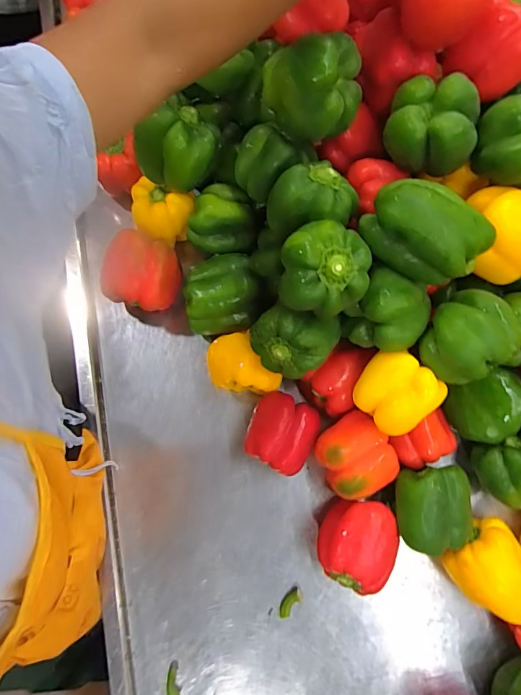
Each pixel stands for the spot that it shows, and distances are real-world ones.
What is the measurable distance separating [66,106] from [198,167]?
28.7 cm

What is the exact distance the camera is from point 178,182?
1.777 feet

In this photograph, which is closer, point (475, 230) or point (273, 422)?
point (475, 230)

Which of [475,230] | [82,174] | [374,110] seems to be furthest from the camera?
[374,110]

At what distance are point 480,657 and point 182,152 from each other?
2.317 ft

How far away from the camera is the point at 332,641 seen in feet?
1.697

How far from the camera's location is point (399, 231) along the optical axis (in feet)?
1.348

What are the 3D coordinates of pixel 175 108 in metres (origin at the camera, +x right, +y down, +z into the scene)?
(-0.098, -0.276, 0.494)

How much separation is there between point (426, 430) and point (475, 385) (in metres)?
0.082

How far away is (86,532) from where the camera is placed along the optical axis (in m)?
0.460

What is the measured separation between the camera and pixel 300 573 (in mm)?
537

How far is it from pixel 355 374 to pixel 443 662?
36.5cm

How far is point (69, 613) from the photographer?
443 millimetres

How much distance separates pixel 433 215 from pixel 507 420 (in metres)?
0.264

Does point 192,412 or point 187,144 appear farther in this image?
point 192,412

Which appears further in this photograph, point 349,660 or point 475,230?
point 349,660

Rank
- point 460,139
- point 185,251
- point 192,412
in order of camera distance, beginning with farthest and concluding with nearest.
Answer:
point 185,251 → point 192,412 → point 460,139

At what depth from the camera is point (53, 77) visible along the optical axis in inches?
9.79

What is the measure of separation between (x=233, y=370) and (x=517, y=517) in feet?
1.363

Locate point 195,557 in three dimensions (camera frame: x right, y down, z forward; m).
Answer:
(-0.082, 0.265, 0.541)

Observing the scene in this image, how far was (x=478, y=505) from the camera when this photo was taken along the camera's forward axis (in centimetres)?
57.6

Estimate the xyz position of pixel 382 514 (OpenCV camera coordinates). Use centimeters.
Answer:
(13.9, 19.0, 48.9)

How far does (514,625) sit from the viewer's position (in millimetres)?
488
